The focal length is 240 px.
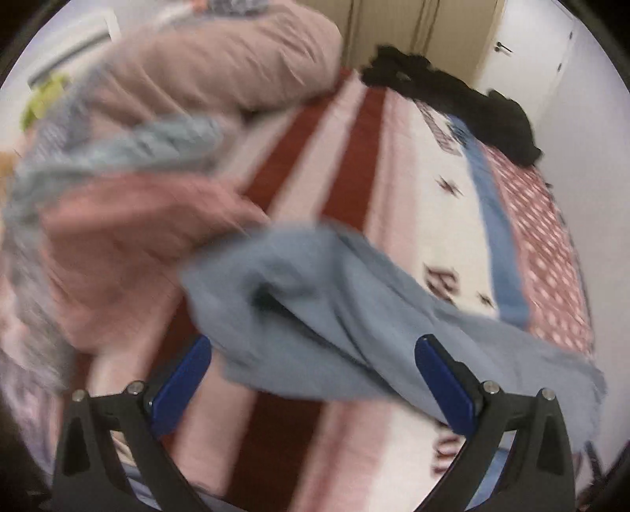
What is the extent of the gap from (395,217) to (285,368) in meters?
0.254

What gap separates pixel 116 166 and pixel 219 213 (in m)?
0.132

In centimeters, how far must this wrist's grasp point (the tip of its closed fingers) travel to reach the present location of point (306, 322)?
10.8

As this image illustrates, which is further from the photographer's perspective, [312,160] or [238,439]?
[312,160]

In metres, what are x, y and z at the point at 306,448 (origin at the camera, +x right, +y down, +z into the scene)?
(-0.007, 0.182, 0.189)

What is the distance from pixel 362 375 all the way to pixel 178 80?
42.4 cm

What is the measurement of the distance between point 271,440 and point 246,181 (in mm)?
359

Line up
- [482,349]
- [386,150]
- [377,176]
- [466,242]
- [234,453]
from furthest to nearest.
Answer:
[386,150] > [377,176] > [466,242] > [482,349] > [234,453]

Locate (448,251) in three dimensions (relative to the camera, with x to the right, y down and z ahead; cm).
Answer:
(19.9, -2.1, 31.7)

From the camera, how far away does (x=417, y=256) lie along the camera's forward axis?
30.9 centimetres

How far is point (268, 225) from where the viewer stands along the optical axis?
1.034 ft

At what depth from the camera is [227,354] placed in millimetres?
224

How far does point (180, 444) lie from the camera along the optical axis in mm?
174

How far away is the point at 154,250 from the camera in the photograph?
218mm

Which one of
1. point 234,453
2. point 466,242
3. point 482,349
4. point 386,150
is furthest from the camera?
point 386,150

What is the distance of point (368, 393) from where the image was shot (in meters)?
0.221

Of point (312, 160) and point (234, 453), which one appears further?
point (312, 160)

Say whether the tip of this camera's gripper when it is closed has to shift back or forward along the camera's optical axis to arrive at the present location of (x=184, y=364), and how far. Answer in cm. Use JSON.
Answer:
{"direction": "back", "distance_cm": 5.1}

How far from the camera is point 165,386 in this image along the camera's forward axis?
6.5 cm

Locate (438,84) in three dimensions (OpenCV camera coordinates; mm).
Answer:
(401, -584, 534)

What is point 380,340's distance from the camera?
221 millimetres

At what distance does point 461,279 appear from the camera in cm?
29.6

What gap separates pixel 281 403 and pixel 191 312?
14.4 cm

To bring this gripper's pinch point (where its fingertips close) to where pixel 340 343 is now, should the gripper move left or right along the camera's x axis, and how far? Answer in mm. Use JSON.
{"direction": "right", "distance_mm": 27}

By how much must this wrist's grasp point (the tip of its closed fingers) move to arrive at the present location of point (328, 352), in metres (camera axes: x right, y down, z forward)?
(0.016, 0.054, 0.106)

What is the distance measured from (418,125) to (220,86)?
0.476m
